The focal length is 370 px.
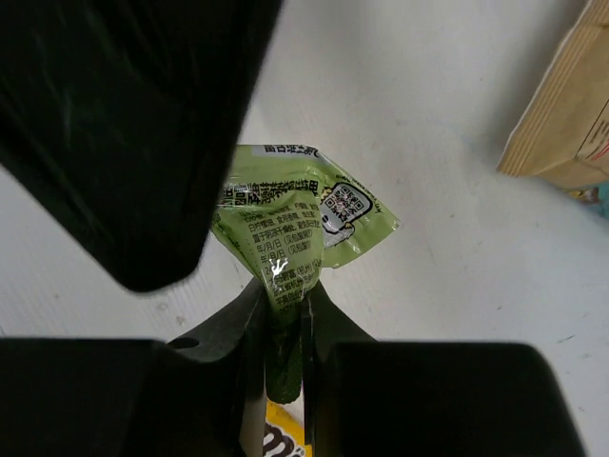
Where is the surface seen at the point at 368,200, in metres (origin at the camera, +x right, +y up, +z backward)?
(0.022, 0.012, -0.131)

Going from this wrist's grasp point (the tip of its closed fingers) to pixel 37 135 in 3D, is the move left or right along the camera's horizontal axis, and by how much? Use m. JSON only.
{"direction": "left", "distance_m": 0.028}

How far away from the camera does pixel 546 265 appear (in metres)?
0.284

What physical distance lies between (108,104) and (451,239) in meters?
0.262

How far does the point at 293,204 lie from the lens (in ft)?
0.364

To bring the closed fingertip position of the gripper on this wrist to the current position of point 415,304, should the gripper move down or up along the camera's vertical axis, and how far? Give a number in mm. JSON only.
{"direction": "down", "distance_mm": 35}

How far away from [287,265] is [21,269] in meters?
0.226

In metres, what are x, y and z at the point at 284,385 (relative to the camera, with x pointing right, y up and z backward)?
(-0.006, -0.045, -0.112)

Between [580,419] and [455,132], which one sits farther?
[580,419]

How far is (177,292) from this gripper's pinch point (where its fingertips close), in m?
0.133

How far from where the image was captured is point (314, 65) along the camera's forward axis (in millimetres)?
246

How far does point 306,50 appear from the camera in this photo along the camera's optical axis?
0.801ft

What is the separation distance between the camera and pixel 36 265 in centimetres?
24.0

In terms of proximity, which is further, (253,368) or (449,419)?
(253,368)

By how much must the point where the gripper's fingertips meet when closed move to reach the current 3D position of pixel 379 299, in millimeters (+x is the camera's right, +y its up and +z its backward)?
(60, -31, -121)

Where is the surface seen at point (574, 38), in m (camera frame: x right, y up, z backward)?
(0.160, 0.116, -0.219)

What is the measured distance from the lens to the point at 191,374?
0.044m

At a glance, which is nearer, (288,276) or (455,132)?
(288,276)

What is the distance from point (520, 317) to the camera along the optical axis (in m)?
0.286

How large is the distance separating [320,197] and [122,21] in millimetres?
87

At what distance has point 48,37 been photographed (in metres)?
0.042

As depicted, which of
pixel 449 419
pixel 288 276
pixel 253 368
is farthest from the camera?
pixel 288 276

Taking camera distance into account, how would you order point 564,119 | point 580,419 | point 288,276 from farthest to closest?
point 580,419
point 564,119
point 288,276

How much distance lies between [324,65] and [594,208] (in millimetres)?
221

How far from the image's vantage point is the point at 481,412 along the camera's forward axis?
30mm

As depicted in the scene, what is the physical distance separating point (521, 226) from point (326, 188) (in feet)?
0.713

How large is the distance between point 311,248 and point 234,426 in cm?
5.5
